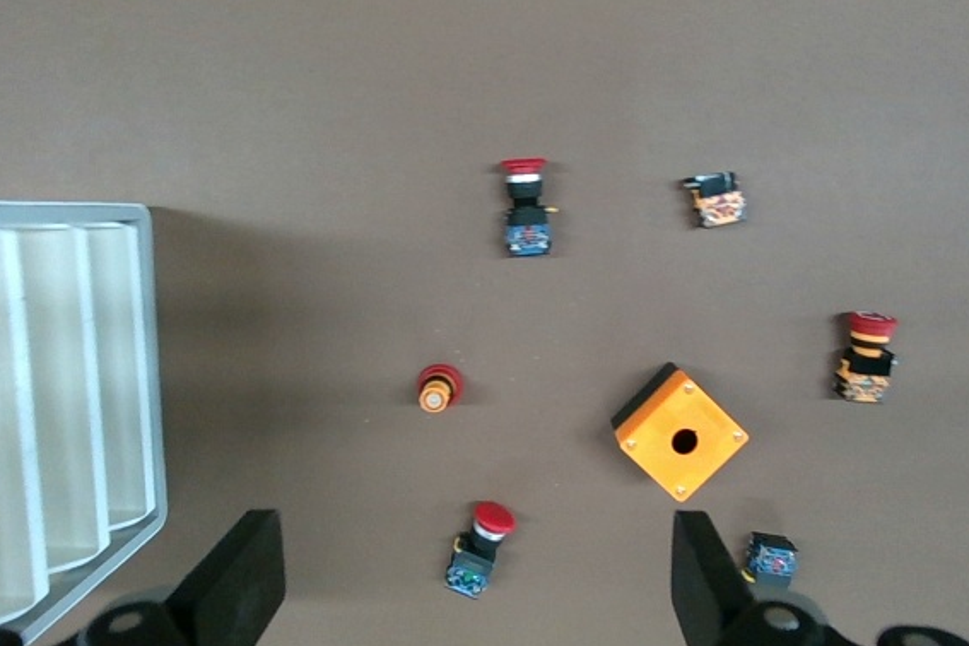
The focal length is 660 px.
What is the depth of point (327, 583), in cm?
60.5
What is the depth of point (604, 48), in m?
0.540
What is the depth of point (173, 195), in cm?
55.0
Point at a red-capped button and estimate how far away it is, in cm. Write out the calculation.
Pixel: (491, 516)
Opposite edges: (475, 509), (513, 528)
Size in pixels = sqrt((513 - 475)^2 + (528 - 509)^2) = 42 px
True size ≈ 3.7 cm
Distance = focal length * true size / size in pixels = 660 * 3.7 / 42 = 58.1 cm
